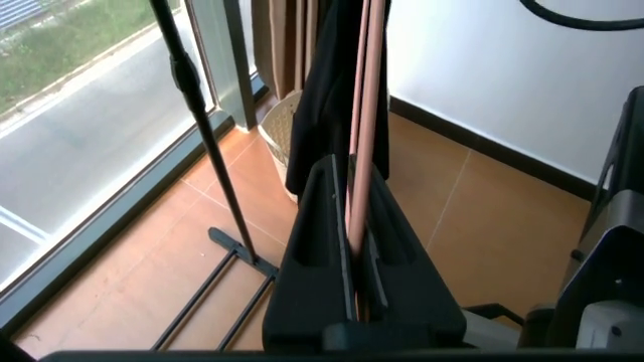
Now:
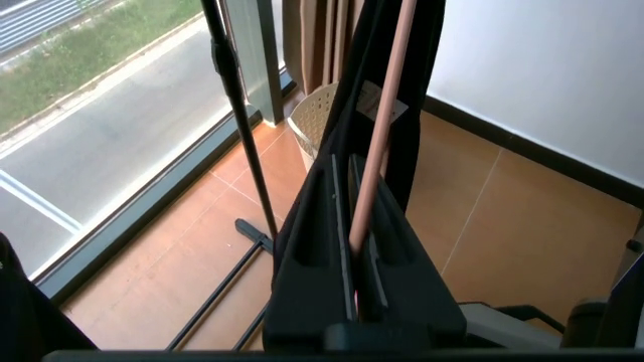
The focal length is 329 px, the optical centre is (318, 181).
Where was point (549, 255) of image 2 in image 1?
[516, 252]
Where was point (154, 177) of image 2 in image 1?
[123, 186]
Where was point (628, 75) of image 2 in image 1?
[580, 81]
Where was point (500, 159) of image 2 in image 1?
[469, 160]
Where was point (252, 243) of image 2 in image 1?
[226, 252]
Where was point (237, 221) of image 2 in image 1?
[211, 230]
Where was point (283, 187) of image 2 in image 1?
[258, 194]
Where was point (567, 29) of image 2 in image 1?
[525, 37]
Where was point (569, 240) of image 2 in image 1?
[533, 237]
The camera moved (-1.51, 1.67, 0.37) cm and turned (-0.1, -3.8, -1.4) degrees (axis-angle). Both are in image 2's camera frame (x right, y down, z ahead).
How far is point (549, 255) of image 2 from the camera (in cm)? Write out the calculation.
Same point in image 1: (516, 252)
Lens distortion: small
Without the rotation = (516, 252) rotated by (0.1, 3.8, 1.4) degrees = (545, 260)
Parallax in y = 260 - 255 = 5 px, too small to triangulate
Depth by eye ~ 109.8 cm
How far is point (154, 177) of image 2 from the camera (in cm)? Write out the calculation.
Same point in image 1: (123, 186)
Lens distortion: small
Without the rotation = (123, 186) rotated by (0.1, 3.8, 1.4) degrees = (151, 181)
Parallax in y = 181 - 177 = 4 px, too small to triangulate
Depth by eye ~ 128.4 cm
